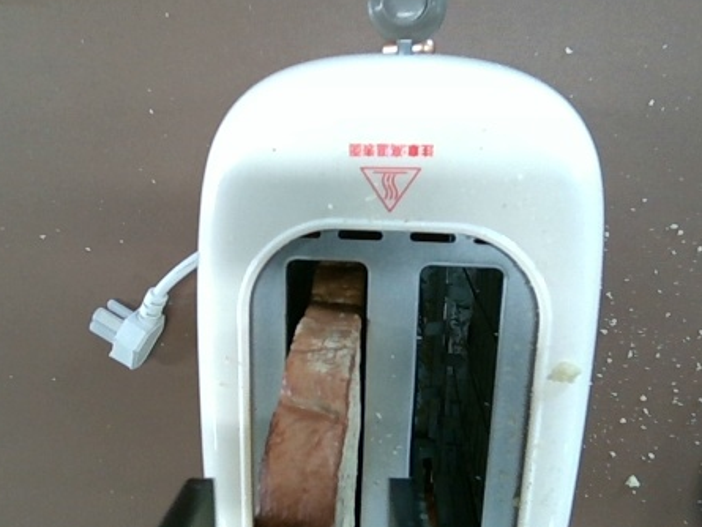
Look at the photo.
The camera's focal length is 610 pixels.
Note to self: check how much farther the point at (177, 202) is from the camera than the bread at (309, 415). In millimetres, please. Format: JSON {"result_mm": 200}
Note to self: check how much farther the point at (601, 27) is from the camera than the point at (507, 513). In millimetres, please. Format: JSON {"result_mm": 111}
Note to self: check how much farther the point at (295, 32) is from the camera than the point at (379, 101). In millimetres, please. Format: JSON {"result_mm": 151}
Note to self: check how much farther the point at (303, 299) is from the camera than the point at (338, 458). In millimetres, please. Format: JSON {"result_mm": 62}
